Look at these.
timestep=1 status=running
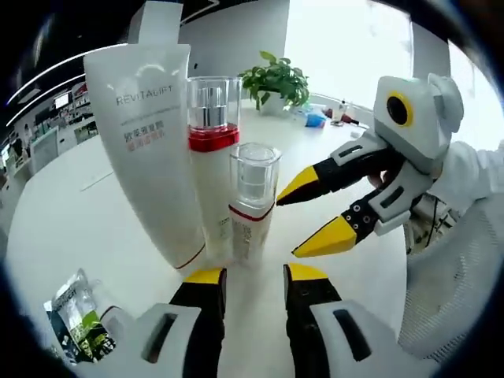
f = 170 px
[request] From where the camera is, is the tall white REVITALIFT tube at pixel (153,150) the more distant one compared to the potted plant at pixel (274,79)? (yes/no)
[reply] No.
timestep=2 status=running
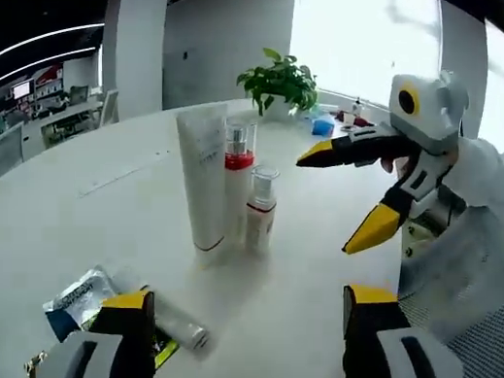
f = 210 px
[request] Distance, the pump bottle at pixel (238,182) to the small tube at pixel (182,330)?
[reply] About 164 mm.
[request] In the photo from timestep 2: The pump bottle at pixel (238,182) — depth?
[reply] I'd say 228 mm.
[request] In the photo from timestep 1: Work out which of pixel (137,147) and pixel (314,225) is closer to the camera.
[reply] Pretty sure it's pixel (137,147).
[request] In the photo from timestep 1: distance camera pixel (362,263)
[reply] Looks like 168 mm.
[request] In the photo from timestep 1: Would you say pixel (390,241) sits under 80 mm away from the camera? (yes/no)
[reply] No.
